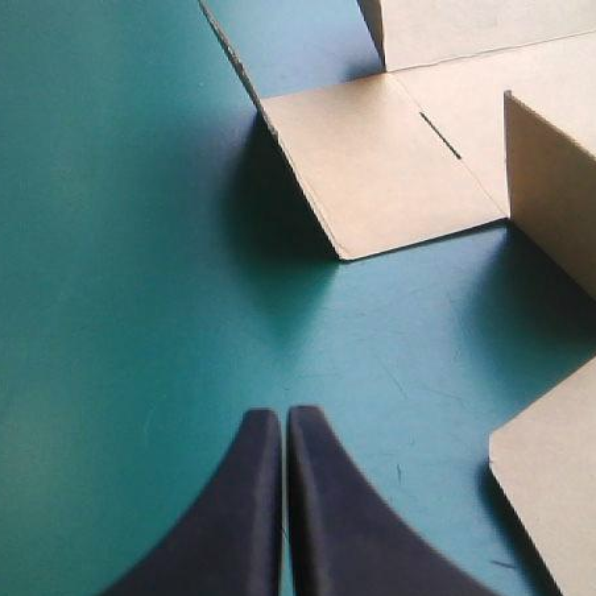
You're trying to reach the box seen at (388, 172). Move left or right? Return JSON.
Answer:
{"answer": "right"}
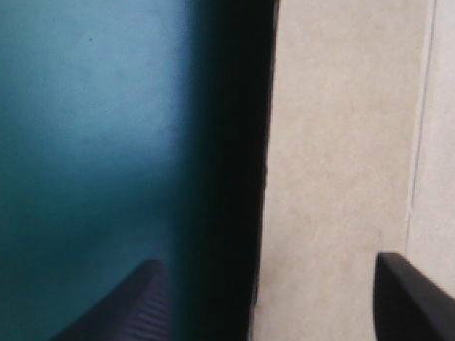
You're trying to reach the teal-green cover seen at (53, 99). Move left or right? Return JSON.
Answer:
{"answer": "left"}
